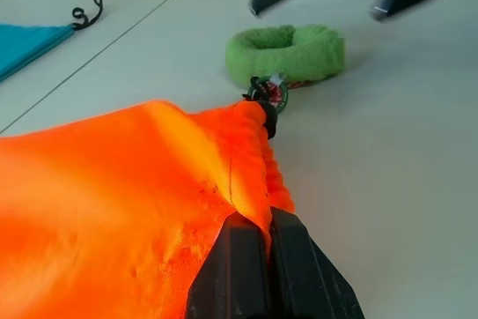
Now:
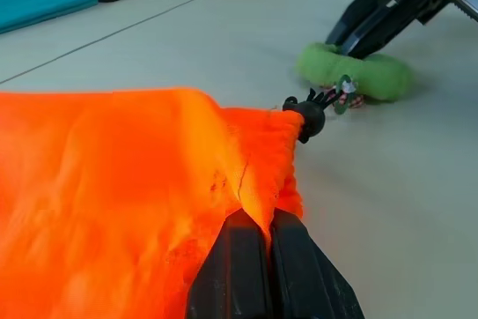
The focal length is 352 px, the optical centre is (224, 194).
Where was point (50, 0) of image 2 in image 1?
[31, 42]
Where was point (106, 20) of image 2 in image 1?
[84, 47]
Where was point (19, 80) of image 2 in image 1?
[14, 127]
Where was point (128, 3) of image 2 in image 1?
[103, 24]
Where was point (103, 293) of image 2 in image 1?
[100, 318]
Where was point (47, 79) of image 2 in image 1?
[38, 120]
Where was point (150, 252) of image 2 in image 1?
[136, 271]
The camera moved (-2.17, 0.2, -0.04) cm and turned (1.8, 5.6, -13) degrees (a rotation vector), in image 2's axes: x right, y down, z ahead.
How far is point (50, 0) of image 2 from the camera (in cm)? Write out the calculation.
Match in image 1: (31, 42)
Lens distortion: small
With the camera's turn undone = (31, 42) rotated by (-1.8, -5.6, 13) degrees = (28, 2)
Parallax in x = 28 − 50 = -22 px
Pixels from centre = 28 − 224 = -196 px
Depth = (focal length × move right − pixels from centre × move ahead) / parallax = (352 × (-2.17) − (-196) × (-0.04)) / (-22) = (-763.84 − 7.84) / (-22) = -771.68 / (-22) = 35.1 cm
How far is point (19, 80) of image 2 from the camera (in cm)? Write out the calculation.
Match in image 1: (14, 127)
Lens distortion: small
With the camera's turn undone = (14, 127) rotated by (-1.8, -5.6, 13) degrees = (-12, 82)
Parallax in x = -12 − 19 = -31 px
Pixels from centre = -12 − 224 = -236 px
Depth = (focal length × move right − pixels from centre × move ahead) / parallax = (352 × (-2.17) − (-236) × (-0.04)) / (-31) = (-763.84 − 9.44) / (-31) = -773.28 / (-31) = 24.9 cm
